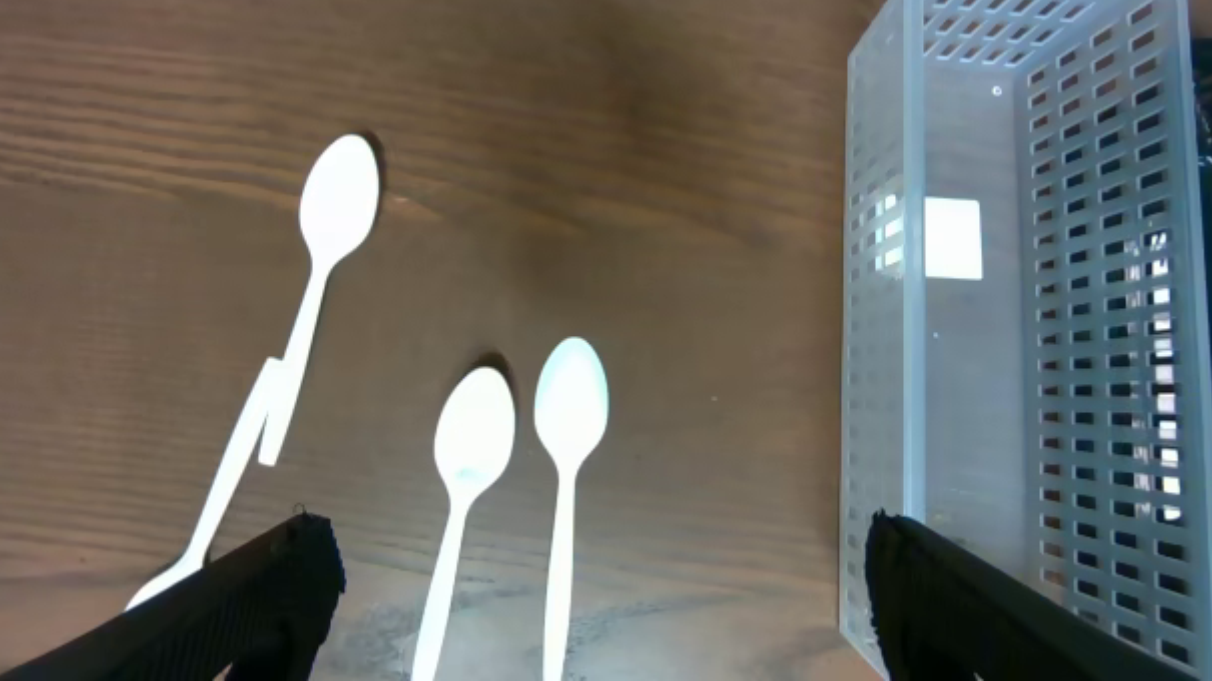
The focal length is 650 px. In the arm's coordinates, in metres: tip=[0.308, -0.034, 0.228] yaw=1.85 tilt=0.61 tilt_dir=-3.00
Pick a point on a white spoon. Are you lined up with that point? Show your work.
White spoon: at (339, 193)
Spot straight below the gripper: (548, 456)
Error right in the image: about -0.108 m
Error up in the image: about 0.131 m
Image right, in the arm's axes = (cos(yaw), sin(yaw)) = (cos(1.85), sin(1.85)) = (-0.276, 0.961)
Image up, in the arm's axes = (-sin(yaw), cos(yaw)) = (-0.961, -0.276)
Move = error right * image right + error up * image up = -0.108 * (-0.276, 0.961) + 0.131 * (-0.961, -0.276) = (-0.096, -0.140) m
New position = tip + move = (0.308, -0.034) + (-0.096, -0.140) = (0.212, -0.174) m
Distance to move = sqrt((-0.096)^2 + (-0.140)^2) = 0.170 m
Lined up (within 0.02 m)? 0.170 >= 0.02, so no
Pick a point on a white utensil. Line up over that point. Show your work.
White utensil: at (241, 441)
Spot straight below the gripper: (548, 456)
Error right in the image: about -0.151 m
Error up in the image: about 0.006 m
Image right, in the arm's axes = (cos(yaw), sin(yaw)) = (cos(1.85), sin(1.85)) = (-0.276, 0.961)
Image up, in the arm's axes = (-sin(yaw), cos(yaw)) = (-0.961, -0.276)
Move = error right * image right + error up * image up = -0.151 * (-0.276, 0.961) + 0.006 * (-0.961, -0.276) = (0.036, -0.147) m
New position = tip + move = (0.308, -0.034) + (0.036, -0.147) = (0.344, -0.181) m
Distance to move = sqrt(0.036^2 + (-0.147)^2) = 0.151 m
Lined up already (within 0.02 m)? 0.151 >= 0.02, so no
